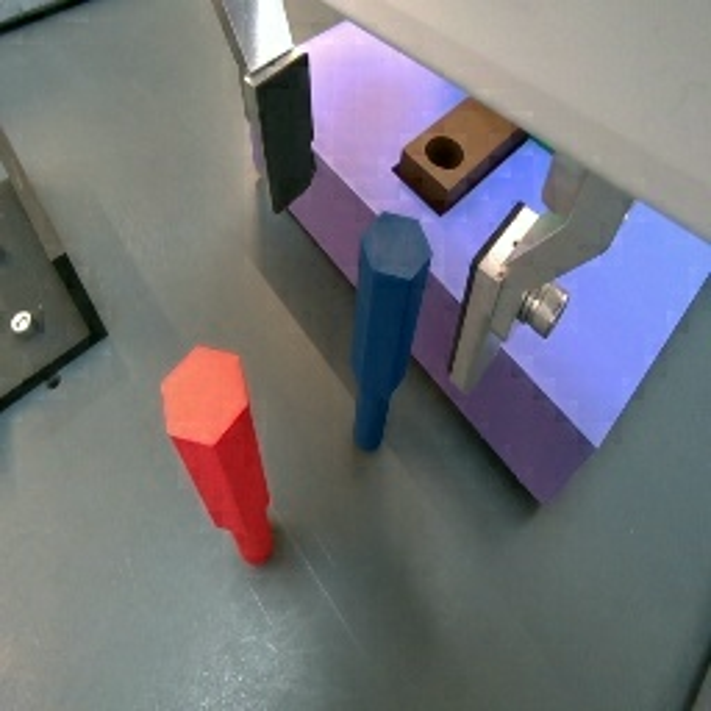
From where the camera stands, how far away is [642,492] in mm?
210

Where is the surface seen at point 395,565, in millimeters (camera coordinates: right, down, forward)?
(21, 70, 191)

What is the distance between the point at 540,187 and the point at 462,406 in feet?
0.30

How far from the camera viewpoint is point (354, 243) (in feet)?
0.76

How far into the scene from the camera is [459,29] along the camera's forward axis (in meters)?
0.07

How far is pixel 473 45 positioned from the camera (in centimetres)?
7.2

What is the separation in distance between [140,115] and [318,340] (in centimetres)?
20.0

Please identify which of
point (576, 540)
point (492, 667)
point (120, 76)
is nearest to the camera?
point (492, 667)

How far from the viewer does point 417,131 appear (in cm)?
23.2

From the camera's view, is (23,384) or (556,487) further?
(23,384)

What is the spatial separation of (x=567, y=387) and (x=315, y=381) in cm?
11.9

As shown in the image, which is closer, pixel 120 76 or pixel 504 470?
pixel 504 470

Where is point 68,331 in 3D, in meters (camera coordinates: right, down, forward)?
(-0.147, -0.009, 0.227)

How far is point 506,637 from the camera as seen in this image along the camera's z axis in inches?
7.10

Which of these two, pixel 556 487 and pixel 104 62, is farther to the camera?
pixel 104 62

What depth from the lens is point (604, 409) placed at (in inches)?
6.50

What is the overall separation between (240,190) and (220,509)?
7.65 inches

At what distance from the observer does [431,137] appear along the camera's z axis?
215mm

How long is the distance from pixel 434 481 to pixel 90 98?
32.1cm

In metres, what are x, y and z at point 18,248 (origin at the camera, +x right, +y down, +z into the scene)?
(-0.190, -0.046, 0.248)

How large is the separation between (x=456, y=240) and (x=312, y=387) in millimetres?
90

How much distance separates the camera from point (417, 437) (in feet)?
0.71

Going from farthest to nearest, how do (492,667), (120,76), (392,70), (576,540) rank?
(120,76) > (392,70) > (576,540) > (492,667)
